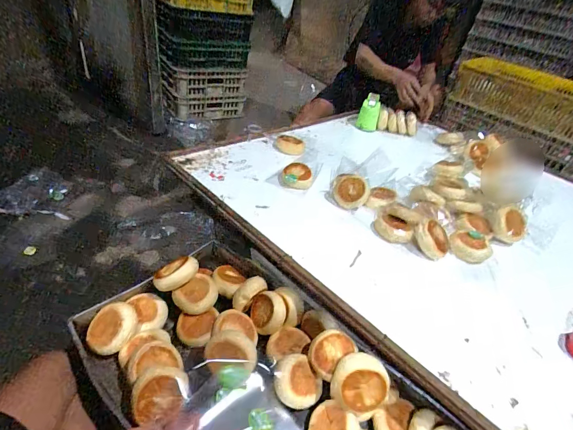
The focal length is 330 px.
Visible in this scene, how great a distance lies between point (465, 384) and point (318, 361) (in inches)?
10.31

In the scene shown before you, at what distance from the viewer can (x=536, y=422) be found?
54.4 cm

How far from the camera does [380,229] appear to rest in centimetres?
87.1

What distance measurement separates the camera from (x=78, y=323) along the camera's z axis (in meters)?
0.665

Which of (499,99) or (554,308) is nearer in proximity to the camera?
(554,308)

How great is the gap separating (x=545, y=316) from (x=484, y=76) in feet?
3.810

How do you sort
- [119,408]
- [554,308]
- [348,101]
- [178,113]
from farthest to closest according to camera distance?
1. [178,113]
2. [348,101]
3. [554,308]
4. [119,408]

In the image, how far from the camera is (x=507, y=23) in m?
1.869

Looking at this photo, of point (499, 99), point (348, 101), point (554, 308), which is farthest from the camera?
point (348, 101)

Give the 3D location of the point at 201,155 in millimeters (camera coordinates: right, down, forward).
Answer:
(-283, -200, 1107)

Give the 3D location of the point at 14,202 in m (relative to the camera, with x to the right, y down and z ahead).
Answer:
(-0.956, -0.044, 1.163)

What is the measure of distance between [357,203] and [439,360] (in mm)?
463

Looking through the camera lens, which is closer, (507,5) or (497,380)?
(497,380)

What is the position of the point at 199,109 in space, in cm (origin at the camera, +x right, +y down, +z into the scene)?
(-56.5, -68.5, 215.1)

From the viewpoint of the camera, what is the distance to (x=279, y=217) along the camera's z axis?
902 millimetres

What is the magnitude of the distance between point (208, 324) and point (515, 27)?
7.426 feet

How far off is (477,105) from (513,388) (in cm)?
133.9

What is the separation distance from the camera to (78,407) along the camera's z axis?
0.624 metres

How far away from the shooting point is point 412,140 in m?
1.511

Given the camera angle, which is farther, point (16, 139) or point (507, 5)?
point (507, 5)

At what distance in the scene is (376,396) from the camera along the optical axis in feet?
1.911

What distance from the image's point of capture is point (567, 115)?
1.353 metres

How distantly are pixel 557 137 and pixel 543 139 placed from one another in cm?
4.7
